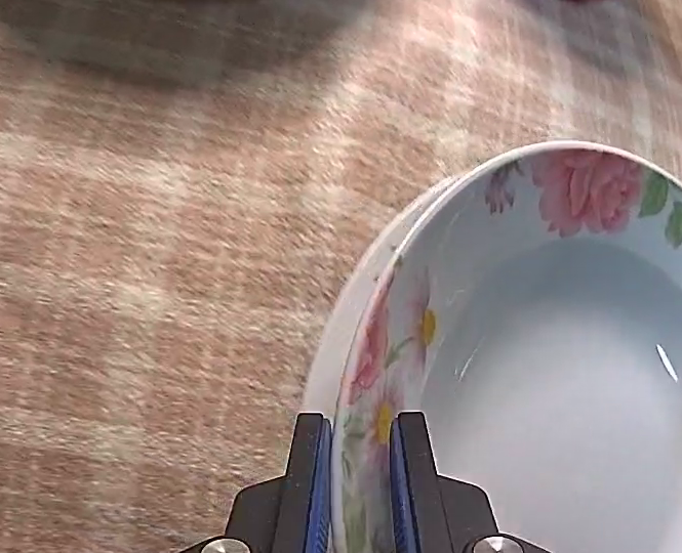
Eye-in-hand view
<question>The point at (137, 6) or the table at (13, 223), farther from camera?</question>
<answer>point at (137, 6)</answer>
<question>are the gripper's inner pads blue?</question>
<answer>yes, the inner sides of both jaws are blue.</answer>
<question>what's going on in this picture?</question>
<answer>a gripper has its two jaws on either side of the rim of a white bowl with a floral pattern, over a brown and cream plaid surface.</answer>
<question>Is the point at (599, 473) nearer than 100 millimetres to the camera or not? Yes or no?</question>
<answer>no</answer>
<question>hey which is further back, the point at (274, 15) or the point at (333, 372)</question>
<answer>point at (274, 15)</answer>
